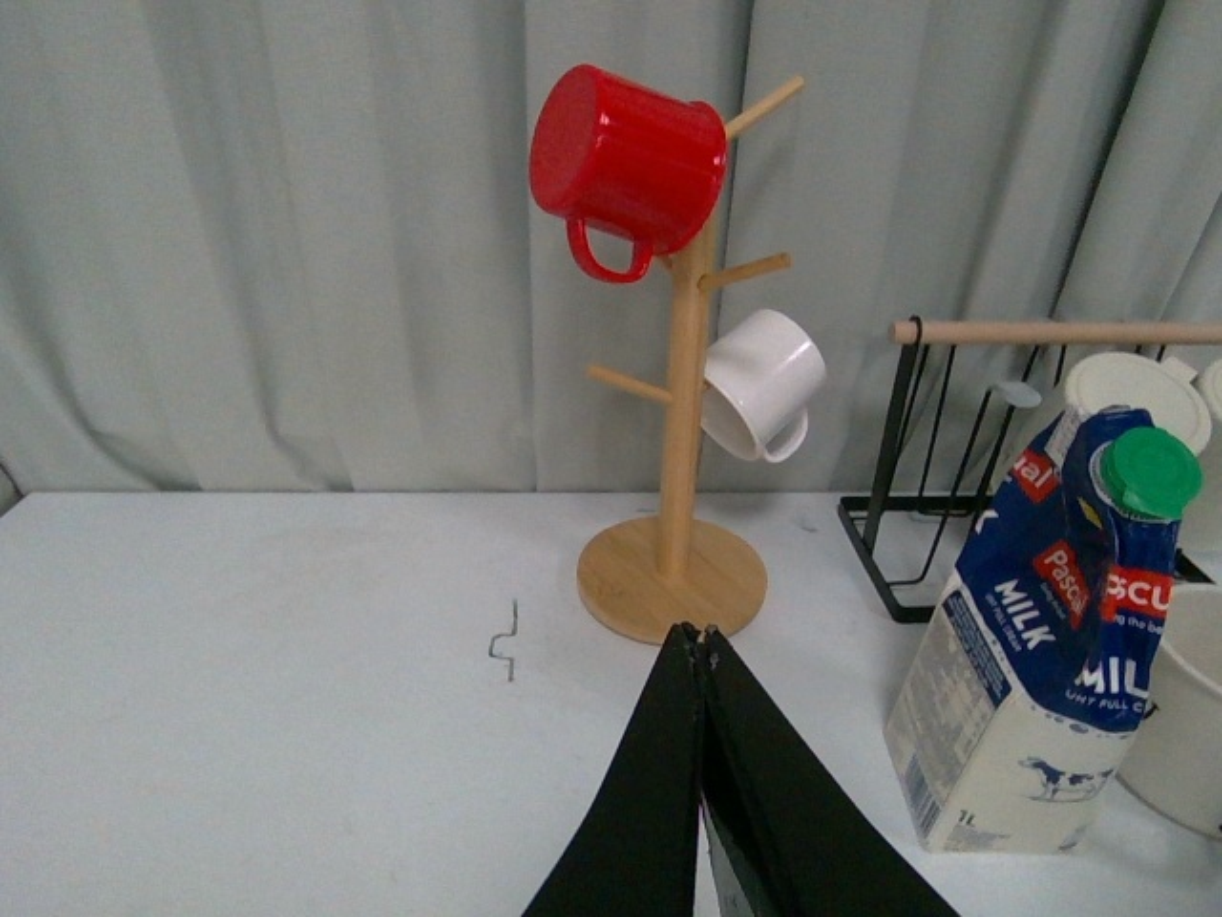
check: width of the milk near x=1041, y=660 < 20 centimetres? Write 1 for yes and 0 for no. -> 1
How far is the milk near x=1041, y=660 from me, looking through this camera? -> 28.6 centimetres
